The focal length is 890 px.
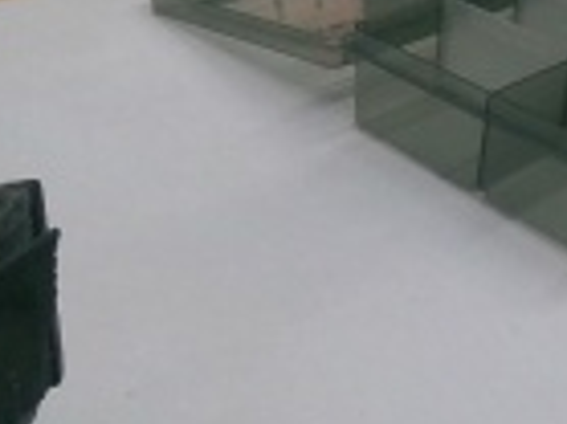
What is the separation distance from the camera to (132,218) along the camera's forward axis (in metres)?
0.29

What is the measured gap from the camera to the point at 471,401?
22.7cm

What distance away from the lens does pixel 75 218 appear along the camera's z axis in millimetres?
292

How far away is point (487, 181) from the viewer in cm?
29.1

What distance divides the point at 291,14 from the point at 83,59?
3.79 inches

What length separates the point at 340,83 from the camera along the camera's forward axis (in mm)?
361

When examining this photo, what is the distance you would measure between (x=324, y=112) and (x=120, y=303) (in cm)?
12.2

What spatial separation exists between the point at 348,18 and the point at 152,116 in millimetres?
117

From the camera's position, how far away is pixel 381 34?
324 mm

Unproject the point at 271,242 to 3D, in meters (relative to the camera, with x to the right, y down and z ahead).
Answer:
(-0.003, 0.009, 0.281)

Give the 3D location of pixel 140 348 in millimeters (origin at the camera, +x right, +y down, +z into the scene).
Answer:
(-37, 36, 246)

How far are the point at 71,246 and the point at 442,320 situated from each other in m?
0.11

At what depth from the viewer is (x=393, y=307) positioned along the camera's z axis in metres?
0.26

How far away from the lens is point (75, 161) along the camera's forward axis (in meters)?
0.32

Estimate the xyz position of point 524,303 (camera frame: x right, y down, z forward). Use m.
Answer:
(0.071, 0.027, 0.256)

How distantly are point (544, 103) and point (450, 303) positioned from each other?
8.3 centimetres

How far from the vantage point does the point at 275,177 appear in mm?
310

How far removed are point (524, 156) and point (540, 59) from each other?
5.4 centimetres
